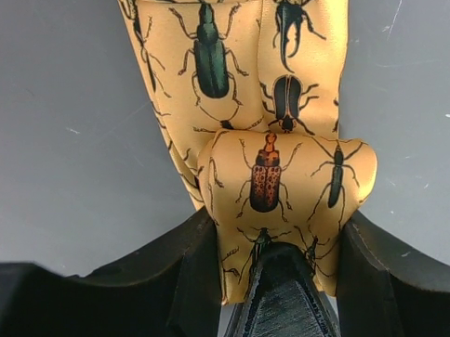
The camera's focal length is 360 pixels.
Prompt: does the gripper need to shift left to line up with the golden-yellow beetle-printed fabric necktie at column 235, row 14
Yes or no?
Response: Yes.

